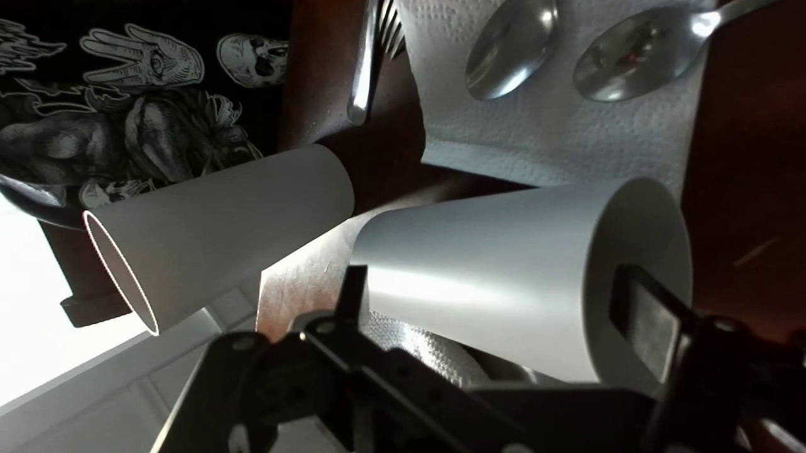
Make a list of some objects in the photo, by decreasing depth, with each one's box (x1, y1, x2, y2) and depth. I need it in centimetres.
- black printed cloth: [0, 0, 291, 228]; 37.0 cm
- metal fork: [348, 0, 405, 125]; 27.5 cm
- white paper towel: [399, 0, 705, 196]; 22.9 cm
- metal spoon: [465, 0, 558, 100]; 20.8 cm
- metal spoon: [573, 0, 776, 101]; 17.1 cm

